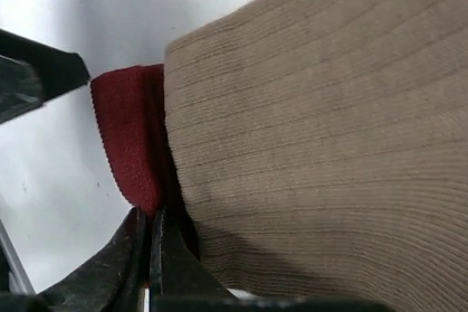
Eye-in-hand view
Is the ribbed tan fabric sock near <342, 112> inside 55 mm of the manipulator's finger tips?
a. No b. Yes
a
